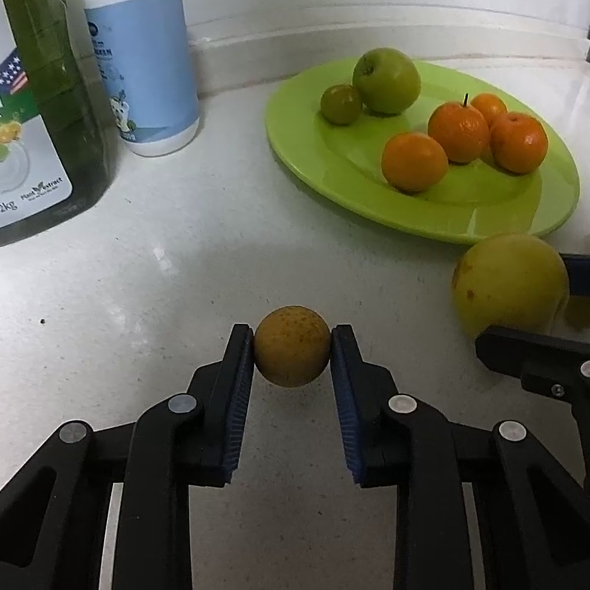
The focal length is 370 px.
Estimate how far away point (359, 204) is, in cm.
17.0
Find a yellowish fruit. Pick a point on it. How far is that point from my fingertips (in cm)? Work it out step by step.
Where the fingertips would meet: pixel (290, 337), depth ≈ 13.1 cm
Yellowish fruit: pixel (294, 336), depth ≈ 10.9 cm
Ahead = object depth - fingertip depth = 10.9 - 13.1 = -2.2 cm
Right of the fingertips ≈ 0.1 cm
Down from the fingertips ≈ -0.6 cm
Straight-line distance = √(ahead² + right² + down²) = √((-2.2)² + 0.1² + (-0.6)²) = 2.3 cm
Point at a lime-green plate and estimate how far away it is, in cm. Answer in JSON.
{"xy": [480, 201], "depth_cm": 19.3}
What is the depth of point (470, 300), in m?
0.123
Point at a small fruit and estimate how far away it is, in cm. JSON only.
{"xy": [413, 158], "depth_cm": 18.0}
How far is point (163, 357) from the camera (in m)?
0.142
